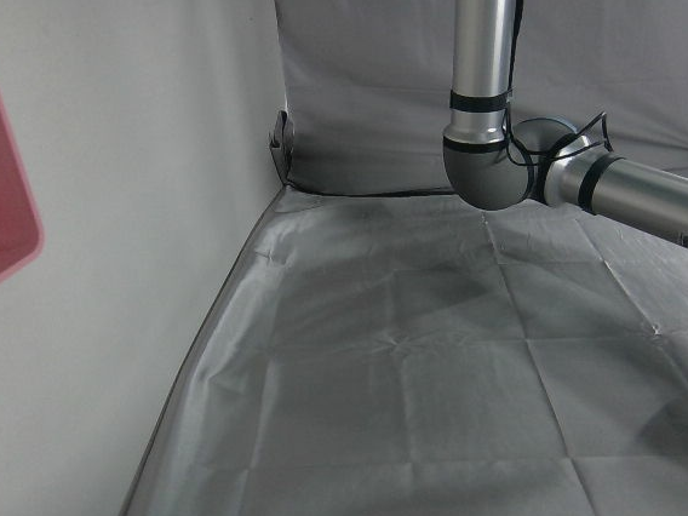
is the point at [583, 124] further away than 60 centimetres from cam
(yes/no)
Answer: Yes
